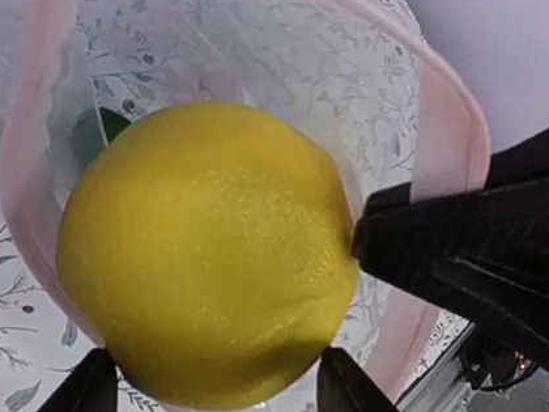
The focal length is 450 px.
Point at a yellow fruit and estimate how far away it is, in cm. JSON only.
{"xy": [204, 257], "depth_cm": 8.7}
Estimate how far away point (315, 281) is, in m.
0.089
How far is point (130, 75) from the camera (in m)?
0.384
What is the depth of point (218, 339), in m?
0.085
